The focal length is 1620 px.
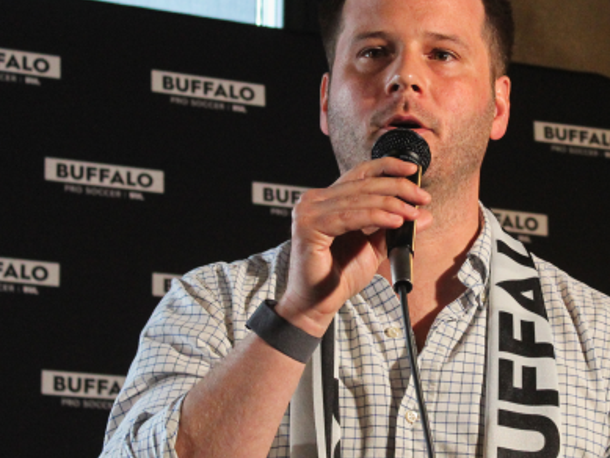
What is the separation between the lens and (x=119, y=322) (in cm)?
413

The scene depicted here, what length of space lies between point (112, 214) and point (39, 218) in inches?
7.2

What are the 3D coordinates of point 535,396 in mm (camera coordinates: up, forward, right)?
(-215, 2070, 296)

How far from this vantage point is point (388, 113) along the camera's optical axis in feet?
6.86

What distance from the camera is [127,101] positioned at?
14.1 ft

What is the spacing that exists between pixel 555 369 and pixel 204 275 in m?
0.48

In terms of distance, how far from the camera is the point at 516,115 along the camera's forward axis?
4642 mm

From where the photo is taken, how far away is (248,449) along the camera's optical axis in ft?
5.87

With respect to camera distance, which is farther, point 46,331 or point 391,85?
point 46,331

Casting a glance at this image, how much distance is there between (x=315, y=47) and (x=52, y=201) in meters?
0.85

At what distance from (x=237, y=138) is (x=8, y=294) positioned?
0.74 meters

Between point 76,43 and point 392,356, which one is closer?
point 392,356

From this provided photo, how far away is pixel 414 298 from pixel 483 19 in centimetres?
42

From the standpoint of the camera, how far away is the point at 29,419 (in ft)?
13.1

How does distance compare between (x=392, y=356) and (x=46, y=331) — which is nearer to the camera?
(x=392, y=356)

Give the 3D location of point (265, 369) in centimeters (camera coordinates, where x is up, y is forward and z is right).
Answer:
(-15, 177, -4)

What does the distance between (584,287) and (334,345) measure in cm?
45

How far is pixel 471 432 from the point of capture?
2.08 metres

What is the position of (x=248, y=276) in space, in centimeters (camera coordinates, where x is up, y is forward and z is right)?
(-6, 213, -7)

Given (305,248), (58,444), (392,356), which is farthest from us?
(58,444)

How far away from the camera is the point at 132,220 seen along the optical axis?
421cm

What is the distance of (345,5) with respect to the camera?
2.32m

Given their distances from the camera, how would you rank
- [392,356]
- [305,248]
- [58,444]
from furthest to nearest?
[58,444] → [392,356] → [305,248]
